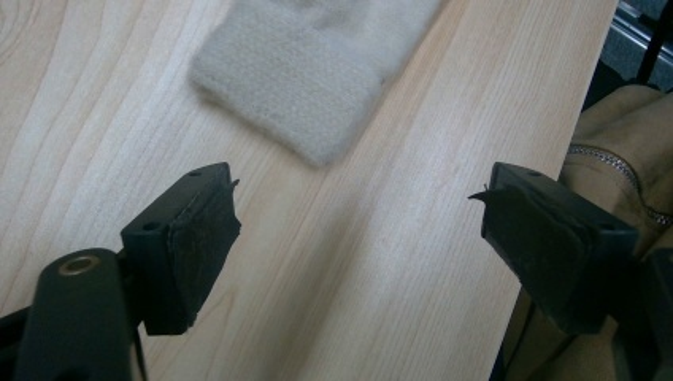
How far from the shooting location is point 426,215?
16.7 cm

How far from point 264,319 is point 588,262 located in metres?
0.124

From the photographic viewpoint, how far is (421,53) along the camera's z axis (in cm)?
17.9

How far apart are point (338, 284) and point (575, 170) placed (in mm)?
156

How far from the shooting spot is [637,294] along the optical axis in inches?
2.51

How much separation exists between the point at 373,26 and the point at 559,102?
0.109 meters

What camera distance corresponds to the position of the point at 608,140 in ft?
0.688

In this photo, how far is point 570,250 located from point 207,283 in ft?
0.271

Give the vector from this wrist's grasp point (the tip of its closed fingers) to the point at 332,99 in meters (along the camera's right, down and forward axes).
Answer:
(-0.007, -0.036, 0.045)

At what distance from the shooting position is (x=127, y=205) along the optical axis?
149 millimetres

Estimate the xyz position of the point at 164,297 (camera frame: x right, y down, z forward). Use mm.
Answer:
(-37, 23, 73)

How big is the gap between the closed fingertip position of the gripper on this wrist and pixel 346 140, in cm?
5.3

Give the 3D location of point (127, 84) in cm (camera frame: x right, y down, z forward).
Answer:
(-9.6, -4.8, 15.6)

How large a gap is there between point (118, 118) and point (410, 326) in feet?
0.535

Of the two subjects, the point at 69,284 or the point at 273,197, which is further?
the point at 273,197

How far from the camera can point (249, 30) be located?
0.149m

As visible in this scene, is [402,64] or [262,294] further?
[402,64]

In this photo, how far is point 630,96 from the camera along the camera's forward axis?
9.18 inches

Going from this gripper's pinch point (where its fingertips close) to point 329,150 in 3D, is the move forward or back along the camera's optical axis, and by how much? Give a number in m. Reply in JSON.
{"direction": "forward", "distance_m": 0.045}

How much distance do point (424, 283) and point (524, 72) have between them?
0.126 metres

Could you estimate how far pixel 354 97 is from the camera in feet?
0.509

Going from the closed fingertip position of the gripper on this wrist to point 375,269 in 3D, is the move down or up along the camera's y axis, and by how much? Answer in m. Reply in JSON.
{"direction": "down", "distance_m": 0.041}

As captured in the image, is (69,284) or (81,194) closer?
(69,284)

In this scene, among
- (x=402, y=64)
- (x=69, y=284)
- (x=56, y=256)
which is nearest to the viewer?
(x=69, y=284)

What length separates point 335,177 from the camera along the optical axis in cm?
16.4

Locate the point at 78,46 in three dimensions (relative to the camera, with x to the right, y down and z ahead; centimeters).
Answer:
(-11.8, -6.6, 15.6)

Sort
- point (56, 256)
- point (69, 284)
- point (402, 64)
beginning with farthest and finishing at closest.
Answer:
1. point (402, 64)
2. point (56, 256)
3. point (69, 284)
